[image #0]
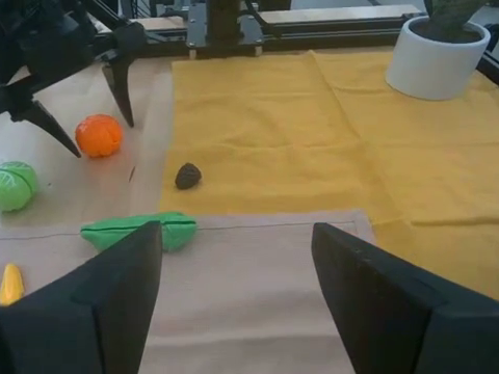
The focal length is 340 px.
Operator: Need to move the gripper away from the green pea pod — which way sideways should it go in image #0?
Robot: Right.
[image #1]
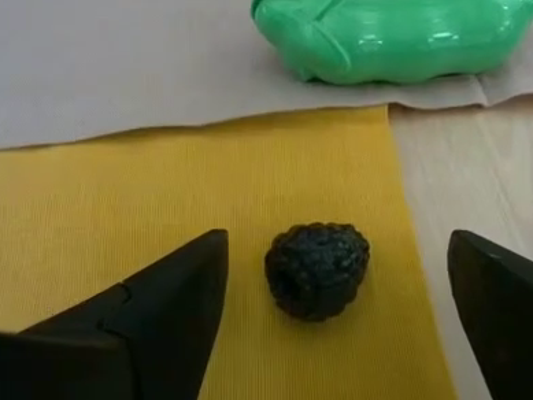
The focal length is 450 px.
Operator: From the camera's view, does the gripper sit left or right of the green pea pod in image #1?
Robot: Left.
